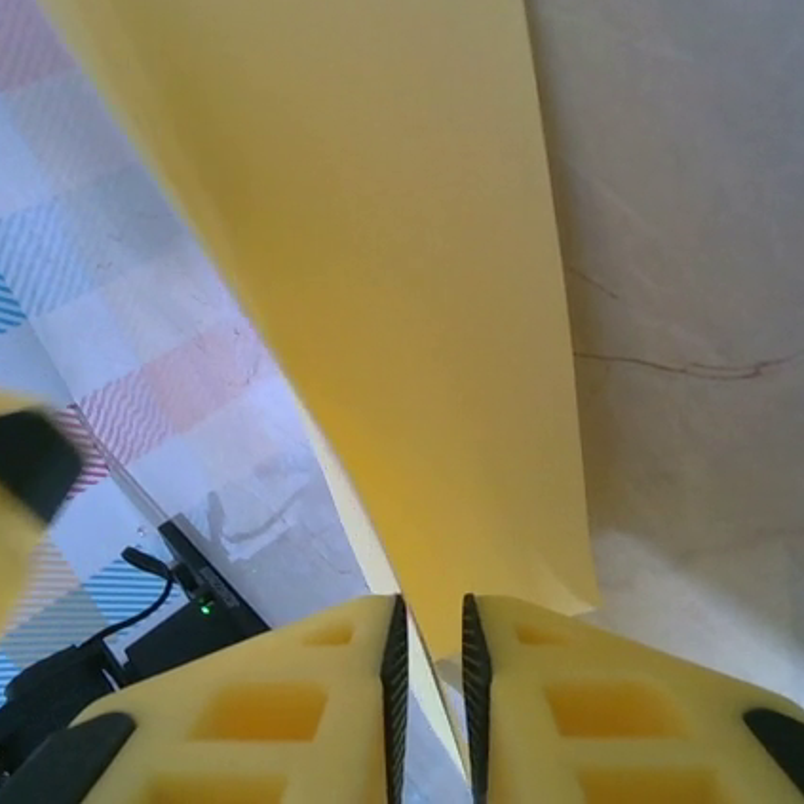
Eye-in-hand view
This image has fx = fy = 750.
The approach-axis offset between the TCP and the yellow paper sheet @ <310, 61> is 2.9 centimeters.
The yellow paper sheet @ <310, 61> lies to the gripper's left.
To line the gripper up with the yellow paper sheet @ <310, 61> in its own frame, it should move 1.5 centimeters left and 6.4 centimeters up.
